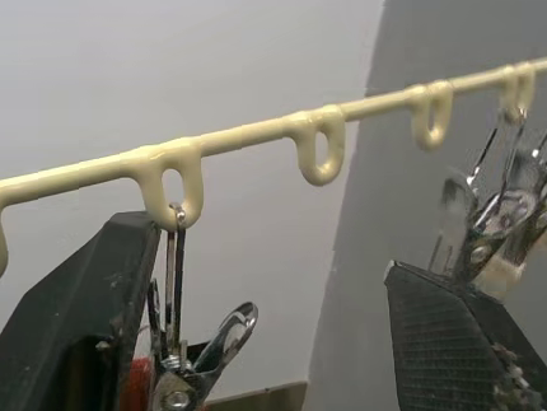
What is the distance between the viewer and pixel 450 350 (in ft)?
0.266

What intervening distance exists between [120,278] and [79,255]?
0.011m

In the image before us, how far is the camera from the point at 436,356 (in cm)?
8.4

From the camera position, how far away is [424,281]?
3.78 inches

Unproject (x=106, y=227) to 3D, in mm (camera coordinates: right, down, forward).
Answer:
(-30, 4, 87)

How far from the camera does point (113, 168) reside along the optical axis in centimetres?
10.6

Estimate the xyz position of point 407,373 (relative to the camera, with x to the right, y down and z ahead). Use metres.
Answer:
(0.025, 0.031, 0.092)

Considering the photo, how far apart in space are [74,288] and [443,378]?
0.197ft

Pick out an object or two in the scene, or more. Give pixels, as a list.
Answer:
- clip [171, 391]

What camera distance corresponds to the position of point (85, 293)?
0.227 feet

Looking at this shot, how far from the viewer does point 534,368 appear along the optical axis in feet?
0.229

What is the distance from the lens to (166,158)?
0.110 m

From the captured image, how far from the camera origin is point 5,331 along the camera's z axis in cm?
6.4

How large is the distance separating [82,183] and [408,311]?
0.240 feet

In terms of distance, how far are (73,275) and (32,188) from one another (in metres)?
0.036
